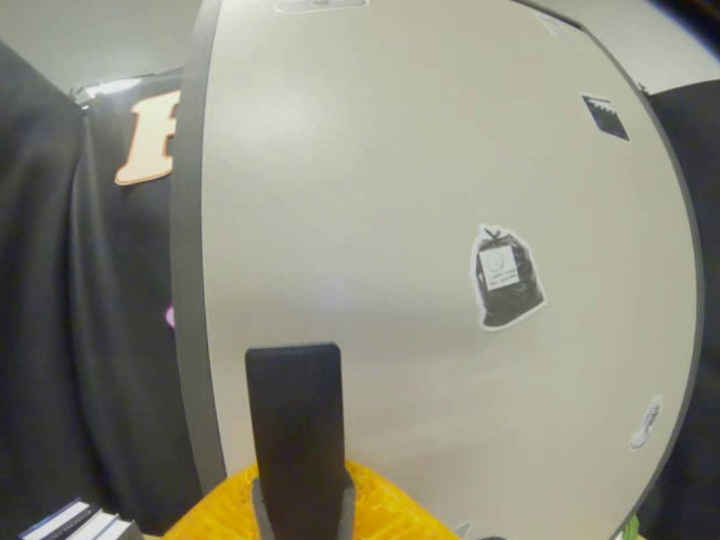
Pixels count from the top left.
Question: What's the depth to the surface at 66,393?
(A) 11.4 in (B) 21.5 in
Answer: (B)

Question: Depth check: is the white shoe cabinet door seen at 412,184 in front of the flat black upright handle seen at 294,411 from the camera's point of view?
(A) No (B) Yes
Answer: (A)

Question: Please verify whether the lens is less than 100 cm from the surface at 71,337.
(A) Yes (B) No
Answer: (A)

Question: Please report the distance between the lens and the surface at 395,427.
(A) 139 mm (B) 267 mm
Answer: (A)

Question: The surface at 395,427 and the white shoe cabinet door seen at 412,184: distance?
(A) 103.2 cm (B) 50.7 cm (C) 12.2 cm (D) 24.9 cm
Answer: (C)

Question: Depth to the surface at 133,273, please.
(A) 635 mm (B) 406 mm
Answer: (A)

